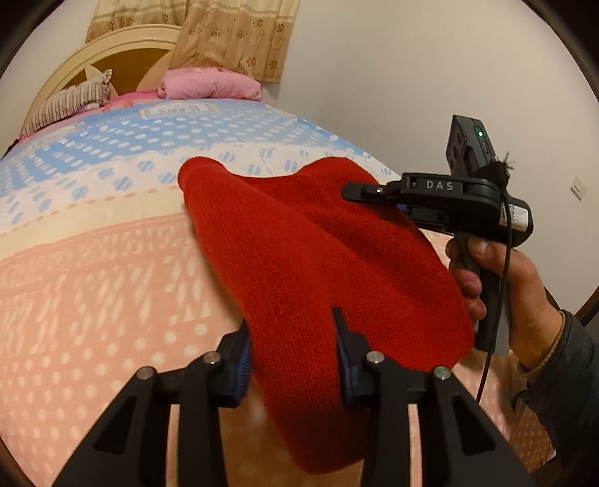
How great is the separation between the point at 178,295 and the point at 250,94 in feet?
4.160

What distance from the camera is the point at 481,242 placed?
0.138m

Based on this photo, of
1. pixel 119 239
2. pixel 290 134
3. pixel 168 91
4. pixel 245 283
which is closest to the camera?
pixel 245 283

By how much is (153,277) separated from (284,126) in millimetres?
663

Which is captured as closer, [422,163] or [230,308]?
[230,308]

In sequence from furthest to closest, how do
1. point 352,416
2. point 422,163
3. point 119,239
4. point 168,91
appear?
point 422,163 > point 168,91 > point 119,239 > point 352,416

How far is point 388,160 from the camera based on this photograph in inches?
53.68

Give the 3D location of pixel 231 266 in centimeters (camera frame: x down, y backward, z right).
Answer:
(0.6, -11.8, -3.2)

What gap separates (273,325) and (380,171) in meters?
0.576

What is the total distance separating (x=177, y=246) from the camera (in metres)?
0.211

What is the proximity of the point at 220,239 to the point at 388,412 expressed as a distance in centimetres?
11.8

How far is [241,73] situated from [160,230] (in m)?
1.642

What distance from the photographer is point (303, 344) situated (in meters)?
0.089

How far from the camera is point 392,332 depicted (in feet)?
0.431

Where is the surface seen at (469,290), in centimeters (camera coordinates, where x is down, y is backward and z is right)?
(2.8, -14.4, 14.5)

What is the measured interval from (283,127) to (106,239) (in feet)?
2.064

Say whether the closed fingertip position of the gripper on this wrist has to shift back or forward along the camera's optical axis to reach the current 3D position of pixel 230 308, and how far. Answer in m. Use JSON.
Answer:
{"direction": "forward", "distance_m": 0.049}

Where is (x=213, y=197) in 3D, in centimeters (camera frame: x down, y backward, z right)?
(-4.1, -15.3, -5.6)

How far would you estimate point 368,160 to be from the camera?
23.67 inches

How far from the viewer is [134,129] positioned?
1.469 ft

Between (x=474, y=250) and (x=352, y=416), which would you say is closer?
(x=352, y=416)

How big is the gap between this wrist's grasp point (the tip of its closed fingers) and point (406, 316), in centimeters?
7.8

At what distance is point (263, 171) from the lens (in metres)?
0.371

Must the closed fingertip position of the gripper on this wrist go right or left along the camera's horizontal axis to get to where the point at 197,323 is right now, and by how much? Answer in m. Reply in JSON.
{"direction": "left", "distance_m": 0.073}

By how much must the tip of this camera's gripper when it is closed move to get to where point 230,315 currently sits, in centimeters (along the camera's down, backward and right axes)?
(1.3, -4.4, -5.0)

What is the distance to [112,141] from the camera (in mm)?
381
